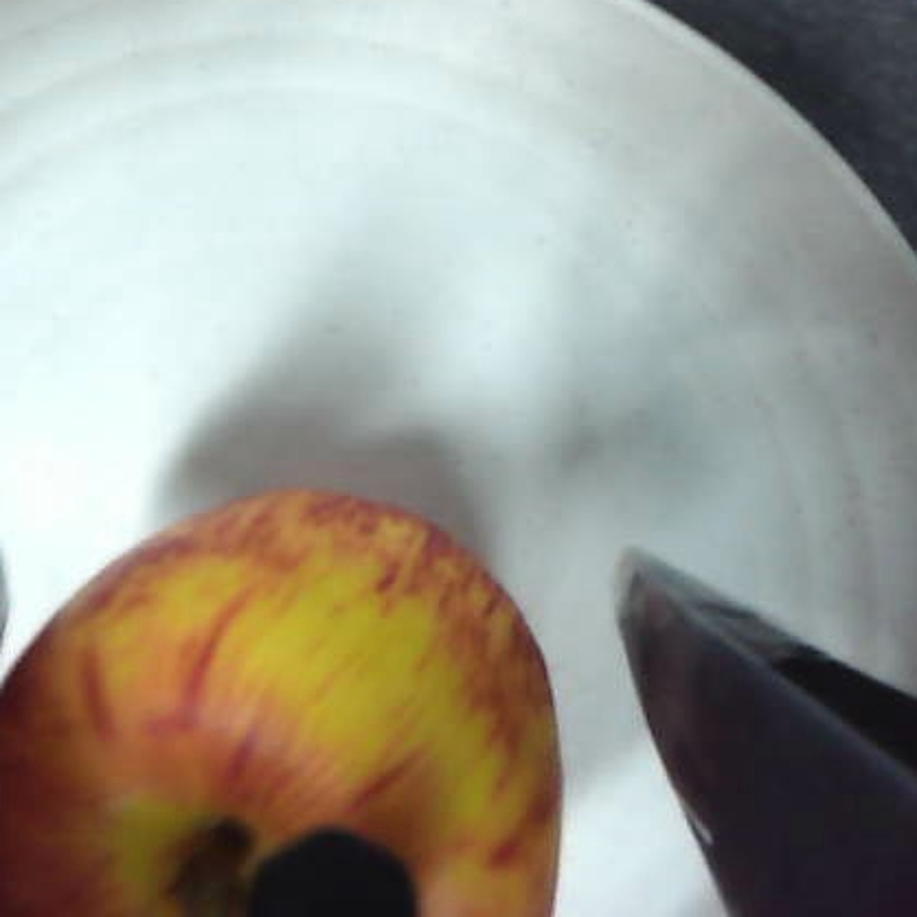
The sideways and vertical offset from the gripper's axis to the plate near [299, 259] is 2 millimetres to the left and 34 millimetres up.
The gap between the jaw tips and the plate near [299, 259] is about 53 millimetres.
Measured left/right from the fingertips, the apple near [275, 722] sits 4 millimetres to the left.
